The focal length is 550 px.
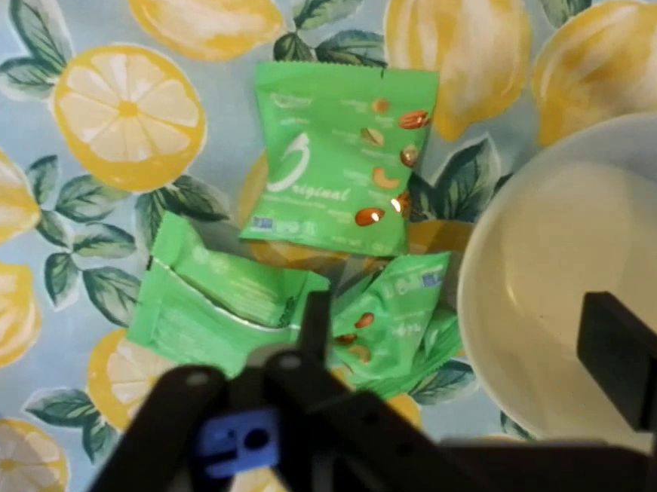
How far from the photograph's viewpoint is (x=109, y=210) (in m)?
0.308

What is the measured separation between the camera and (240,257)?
11.93 inches

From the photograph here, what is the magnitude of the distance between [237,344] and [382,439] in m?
0.210

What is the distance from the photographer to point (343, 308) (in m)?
0.274

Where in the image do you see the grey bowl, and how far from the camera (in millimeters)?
[634,231], 269 millimeters

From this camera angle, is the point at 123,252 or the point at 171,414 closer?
the point at 171,414

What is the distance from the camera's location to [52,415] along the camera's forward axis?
34.7cm

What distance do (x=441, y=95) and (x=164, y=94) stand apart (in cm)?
14.0

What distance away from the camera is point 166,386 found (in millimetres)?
110

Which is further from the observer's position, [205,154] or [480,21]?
[205,154]

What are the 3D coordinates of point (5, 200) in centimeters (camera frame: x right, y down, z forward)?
(-17.7, -2.5, 31.5)

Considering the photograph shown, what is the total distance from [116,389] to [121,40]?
19.7 centimetres

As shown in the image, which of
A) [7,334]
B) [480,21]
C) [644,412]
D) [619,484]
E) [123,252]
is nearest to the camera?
[619,484]

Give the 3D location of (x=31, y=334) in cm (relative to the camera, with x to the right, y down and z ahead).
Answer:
(-17.4, 5.2, 33.4)

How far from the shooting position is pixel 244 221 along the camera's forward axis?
0.979 feet

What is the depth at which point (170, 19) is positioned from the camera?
0.913 feet

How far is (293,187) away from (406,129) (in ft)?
0.199

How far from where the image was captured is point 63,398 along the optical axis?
1.124ft
